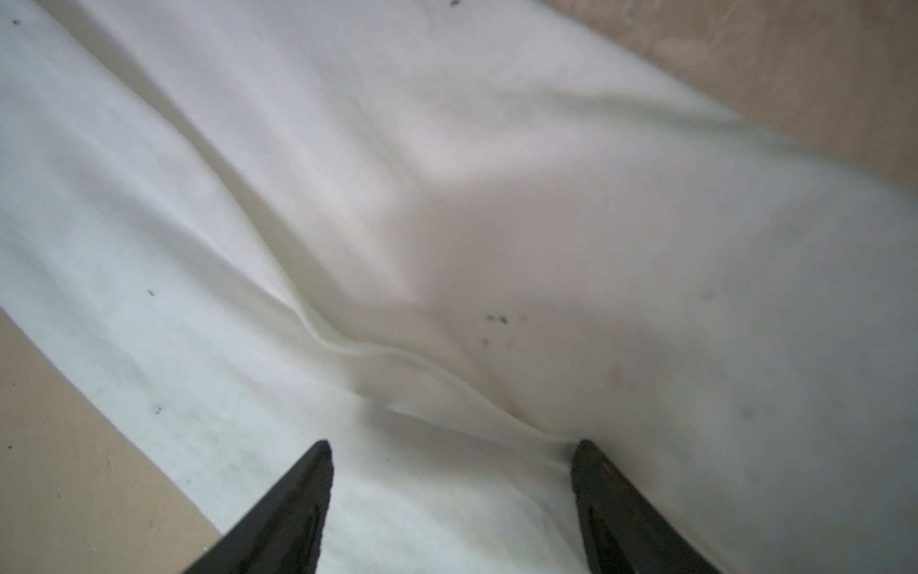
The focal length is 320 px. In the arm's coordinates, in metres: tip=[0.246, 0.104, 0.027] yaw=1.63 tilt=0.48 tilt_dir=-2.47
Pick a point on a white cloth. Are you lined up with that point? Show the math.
White cloth: at (399, 230)
Going straight down, the gripper lands at: (462, 443)
Gap right in the image ~ -0.020 m
Gap up in the image ~ 0.066 m
Image right, in the arm's axes = (cos(yaw), sin(yaw)) = (cos(1.63), sin(1.63)) = (-0.059, 0.998)
Image up, in the arm's axes = (-sin(yaw), cos(yaw)) = (-0.998, -0.059)
Move = gap right * image right + gap up * image up = -0.020 * (-0.059, 0.998) + 0.066 * (-0.998, -0.059) = (-0.065, -0.024) m
Goal = tip + move = (0.246, 0.104) + (-0.065, -0.024) = (0.181, 0.080) m
Length of the move = sqrt((-0.065)**2 + (-0.024)**2) = 0.069 m
Lined up (within 0.02 m)? 0.069 >= 0.02, so no
